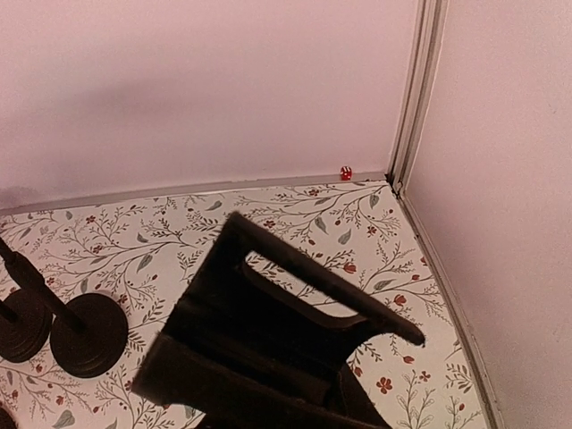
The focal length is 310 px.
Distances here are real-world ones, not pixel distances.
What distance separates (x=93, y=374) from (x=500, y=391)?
46.1cm

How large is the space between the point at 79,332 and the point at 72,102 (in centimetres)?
33.2

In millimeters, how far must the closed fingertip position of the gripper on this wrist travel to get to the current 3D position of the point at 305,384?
28

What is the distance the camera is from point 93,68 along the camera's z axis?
0.34 metres

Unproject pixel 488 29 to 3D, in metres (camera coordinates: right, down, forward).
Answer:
(0.229, -0.208, 0.250)

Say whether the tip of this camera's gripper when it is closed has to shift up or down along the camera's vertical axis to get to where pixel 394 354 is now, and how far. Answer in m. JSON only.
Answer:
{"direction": "down", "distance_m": 0.098}

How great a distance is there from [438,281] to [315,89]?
0.32 metres

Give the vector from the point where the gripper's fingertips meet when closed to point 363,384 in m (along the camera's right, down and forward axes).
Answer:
(0.075, 0.120, 0.171)

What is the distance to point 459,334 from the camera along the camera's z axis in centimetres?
32.7

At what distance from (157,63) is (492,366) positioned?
1.919 feet

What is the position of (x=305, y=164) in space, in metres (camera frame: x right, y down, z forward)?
(0.030, -0.082, 0.511)

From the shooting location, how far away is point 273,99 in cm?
42.1

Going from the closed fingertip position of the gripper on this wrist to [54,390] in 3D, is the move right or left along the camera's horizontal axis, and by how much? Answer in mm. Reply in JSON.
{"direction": "left", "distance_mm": 268}

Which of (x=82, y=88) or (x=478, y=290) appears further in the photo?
(x=82, y=88)

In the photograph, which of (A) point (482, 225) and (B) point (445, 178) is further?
(B) point (445, 178)

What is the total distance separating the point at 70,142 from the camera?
0.41 metres

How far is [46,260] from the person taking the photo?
368 millimetres

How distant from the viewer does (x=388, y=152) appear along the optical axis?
51.1cm

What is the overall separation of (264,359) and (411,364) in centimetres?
28.2

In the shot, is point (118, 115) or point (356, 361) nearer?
point (356, 361)

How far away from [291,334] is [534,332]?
0.32 m

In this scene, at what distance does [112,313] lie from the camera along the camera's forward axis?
0.30 metres

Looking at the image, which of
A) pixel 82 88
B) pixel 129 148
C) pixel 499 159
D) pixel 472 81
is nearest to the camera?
pixel 499 159

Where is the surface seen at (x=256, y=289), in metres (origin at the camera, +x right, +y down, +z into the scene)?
(-0.006, 0.016, 0.063)

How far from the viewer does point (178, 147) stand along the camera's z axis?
0.46 metres

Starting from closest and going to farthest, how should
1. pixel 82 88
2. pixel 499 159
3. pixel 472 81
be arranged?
1. pixel 499 159
2. pixel 472 81
3. pixel 82 88

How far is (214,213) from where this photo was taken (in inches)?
17.33
